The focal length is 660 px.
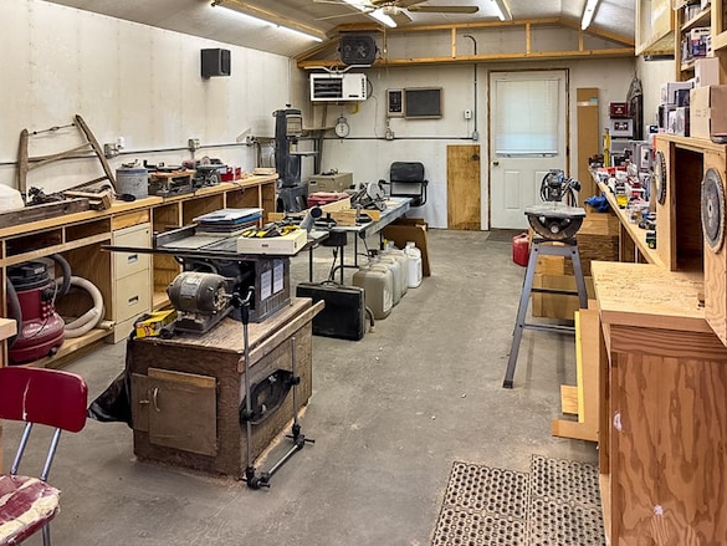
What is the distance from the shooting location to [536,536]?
7.86 ft

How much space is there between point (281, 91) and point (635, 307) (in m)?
7.74

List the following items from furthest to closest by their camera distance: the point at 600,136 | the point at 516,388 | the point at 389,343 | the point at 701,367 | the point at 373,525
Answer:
the point at 600,136 → the point at 389,343 → the point at 516,388 → the point at 373,525 → the point at 701,367

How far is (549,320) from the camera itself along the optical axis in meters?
5.11

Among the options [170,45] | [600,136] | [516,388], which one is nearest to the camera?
[516,388]

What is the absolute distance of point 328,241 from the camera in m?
5.10

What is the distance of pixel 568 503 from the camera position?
8.56ft

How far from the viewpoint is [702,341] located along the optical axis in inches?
67.0

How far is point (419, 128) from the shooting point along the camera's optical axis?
978 centimetres

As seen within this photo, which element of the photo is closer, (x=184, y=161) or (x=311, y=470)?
(x=311, y=470)

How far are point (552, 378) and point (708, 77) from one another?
6.49 ft

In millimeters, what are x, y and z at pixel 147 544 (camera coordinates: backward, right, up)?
(-2373, -783, -980)

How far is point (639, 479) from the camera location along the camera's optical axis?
1777 mm

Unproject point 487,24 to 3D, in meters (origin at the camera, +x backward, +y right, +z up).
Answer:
(-8.90, 1.66, 3.33)

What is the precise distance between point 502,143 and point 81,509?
8020mm

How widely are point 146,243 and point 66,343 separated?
1050mm

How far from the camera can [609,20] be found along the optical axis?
7.59m

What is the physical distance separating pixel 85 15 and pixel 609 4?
4.97 m

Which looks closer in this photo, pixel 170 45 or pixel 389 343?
pixel 389 343

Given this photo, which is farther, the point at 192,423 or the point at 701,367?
the point at 192,423

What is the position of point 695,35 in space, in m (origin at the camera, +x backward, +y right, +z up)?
(-3.34, 1.66, 1.19)

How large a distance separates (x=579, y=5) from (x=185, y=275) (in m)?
6.25

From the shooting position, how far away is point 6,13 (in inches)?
176
